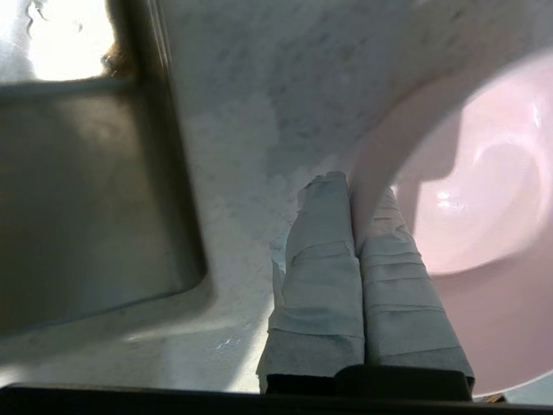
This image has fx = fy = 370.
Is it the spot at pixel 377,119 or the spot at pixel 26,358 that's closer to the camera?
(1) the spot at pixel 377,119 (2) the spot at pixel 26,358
1
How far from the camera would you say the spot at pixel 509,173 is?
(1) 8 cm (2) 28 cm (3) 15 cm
3
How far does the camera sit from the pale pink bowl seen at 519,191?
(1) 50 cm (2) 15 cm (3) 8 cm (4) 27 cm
2
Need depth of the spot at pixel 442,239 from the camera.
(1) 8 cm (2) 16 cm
2
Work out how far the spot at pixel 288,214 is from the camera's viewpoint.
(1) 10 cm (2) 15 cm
2
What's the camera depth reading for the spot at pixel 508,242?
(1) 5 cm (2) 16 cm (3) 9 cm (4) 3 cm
2
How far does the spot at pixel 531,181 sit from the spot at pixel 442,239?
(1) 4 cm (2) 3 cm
1
